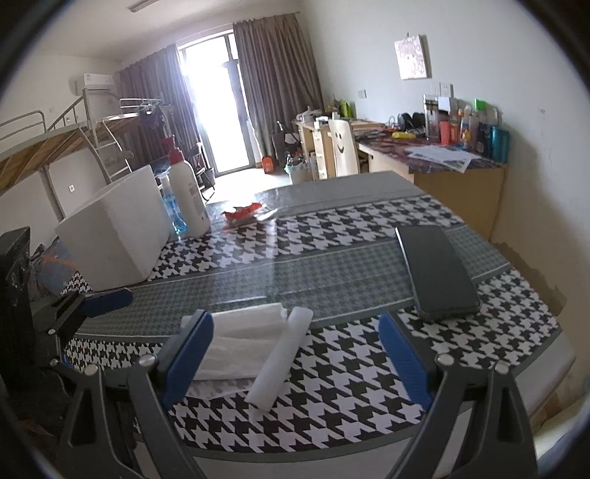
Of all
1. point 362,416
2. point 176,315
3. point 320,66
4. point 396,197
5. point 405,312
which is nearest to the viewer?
point 362,416

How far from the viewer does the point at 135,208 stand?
0.316 meters

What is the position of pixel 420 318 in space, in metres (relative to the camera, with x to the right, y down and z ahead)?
(0.116, 0.062, 0.180)

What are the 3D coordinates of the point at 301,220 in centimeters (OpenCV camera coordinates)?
(1.0, -5.0, 36.3)

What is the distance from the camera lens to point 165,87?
2.391m

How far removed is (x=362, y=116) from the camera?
1816 mm

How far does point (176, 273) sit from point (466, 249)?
1.355ft

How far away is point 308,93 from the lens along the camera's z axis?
282.2 centimetres

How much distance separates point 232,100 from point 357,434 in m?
3.905

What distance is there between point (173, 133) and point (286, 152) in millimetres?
1826

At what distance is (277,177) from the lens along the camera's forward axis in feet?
9.468

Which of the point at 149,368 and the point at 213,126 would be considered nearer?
the point at 149,368

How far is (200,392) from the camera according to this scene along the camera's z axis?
154mm

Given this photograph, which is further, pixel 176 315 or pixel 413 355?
pixel 176 315

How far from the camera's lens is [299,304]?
8.80 inches

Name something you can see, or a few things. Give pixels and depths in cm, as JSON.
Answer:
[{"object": "white box", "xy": [118, 235], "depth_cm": 26.5}, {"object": "phone", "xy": [435, 268], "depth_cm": 21.4}, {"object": "table", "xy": [332, 258], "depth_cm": 27.5}, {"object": "pump bottle", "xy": [190, 203], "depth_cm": 36.3}]

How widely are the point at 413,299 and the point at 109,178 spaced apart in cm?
205.7

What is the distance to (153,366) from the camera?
0.201 ft
